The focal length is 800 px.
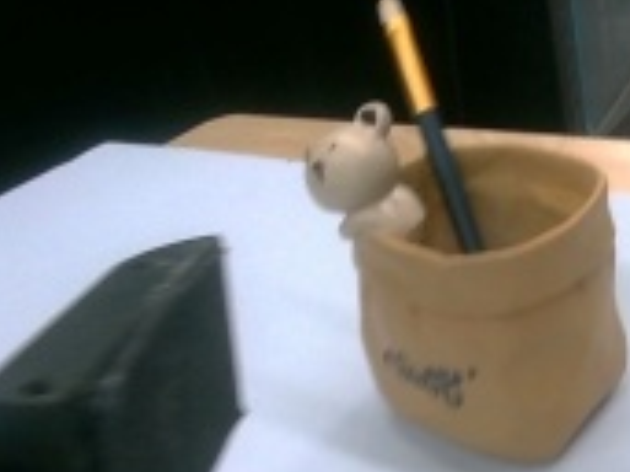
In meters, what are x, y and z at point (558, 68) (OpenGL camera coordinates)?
(0.469, 0.325, -1.518)

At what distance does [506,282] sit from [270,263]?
212 millimetres

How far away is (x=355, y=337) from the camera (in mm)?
326

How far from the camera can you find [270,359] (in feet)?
1.084

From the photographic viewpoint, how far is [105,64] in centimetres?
138.5

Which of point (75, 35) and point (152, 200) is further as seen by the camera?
point (75, 35)

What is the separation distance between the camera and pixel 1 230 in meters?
0.544

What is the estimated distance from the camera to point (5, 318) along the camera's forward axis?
1.425ft

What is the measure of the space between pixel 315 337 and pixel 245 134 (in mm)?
342

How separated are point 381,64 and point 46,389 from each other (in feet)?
4.873

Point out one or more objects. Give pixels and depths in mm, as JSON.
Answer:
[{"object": "tan pen holder", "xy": [491, 307], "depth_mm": 208}]

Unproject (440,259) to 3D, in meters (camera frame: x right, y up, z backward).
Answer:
(0.033, -0.006, -0.209)

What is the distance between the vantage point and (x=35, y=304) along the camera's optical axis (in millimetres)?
439

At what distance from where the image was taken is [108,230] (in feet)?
1.633

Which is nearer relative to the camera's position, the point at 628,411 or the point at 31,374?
the point at 31,374

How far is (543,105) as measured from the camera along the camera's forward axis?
1542 millimetres

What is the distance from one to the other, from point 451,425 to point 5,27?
46.57 inches

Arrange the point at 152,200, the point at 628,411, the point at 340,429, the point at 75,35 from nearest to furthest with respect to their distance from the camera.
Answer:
the point at 628,411
the point at 340,429
the point at 152,200
the point at 75,35
